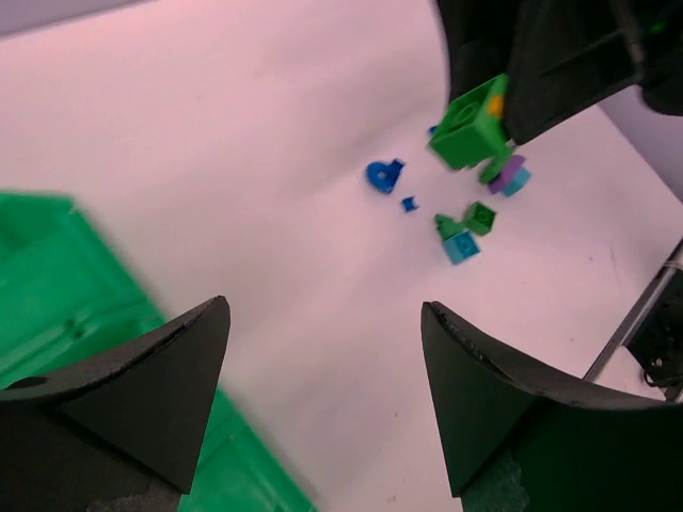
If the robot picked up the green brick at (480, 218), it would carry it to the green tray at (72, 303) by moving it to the left in the frame.
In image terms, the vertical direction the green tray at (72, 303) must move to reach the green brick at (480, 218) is up.
